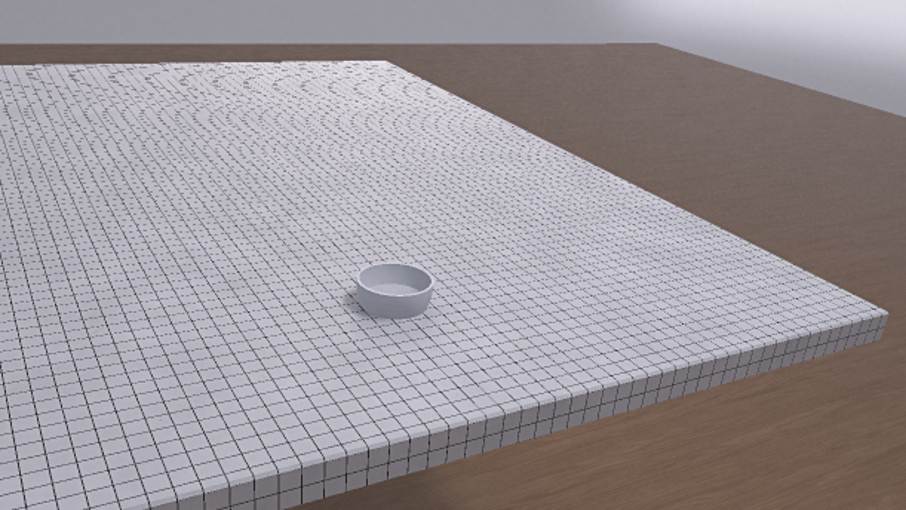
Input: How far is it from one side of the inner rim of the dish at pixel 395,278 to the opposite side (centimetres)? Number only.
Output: 6
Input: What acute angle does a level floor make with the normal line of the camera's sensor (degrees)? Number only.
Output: 23
